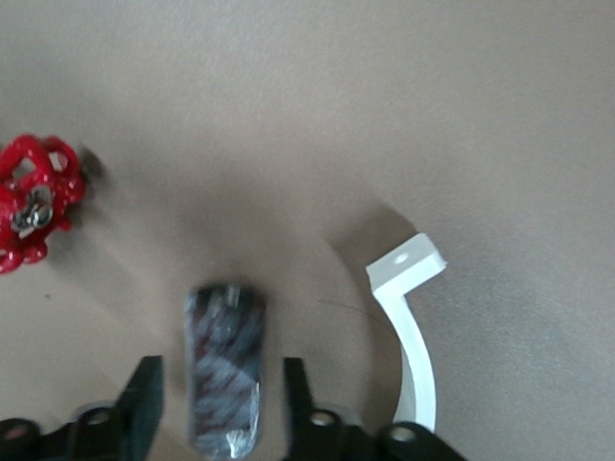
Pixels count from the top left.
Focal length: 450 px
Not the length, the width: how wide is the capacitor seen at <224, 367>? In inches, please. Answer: 1.1in
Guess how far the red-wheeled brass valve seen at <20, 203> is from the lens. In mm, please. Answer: 140mm
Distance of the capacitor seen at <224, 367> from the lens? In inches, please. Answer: 6.6in
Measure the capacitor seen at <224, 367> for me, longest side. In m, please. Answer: 0.069m
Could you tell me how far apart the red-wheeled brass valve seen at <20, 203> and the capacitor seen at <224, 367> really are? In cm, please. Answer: 9.1cm
